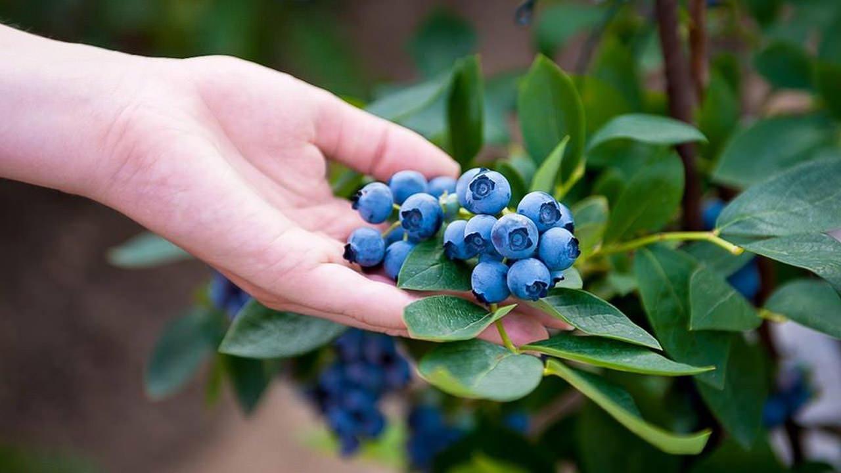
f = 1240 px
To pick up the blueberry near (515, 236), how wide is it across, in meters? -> 0.016 m
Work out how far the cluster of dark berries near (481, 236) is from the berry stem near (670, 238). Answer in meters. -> 0.101 m
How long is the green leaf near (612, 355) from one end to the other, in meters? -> 0.061 m
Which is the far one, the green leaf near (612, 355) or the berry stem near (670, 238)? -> The berry stem
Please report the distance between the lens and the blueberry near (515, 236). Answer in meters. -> 0.399 m
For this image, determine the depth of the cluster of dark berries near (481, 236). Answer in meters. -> 0.409 m
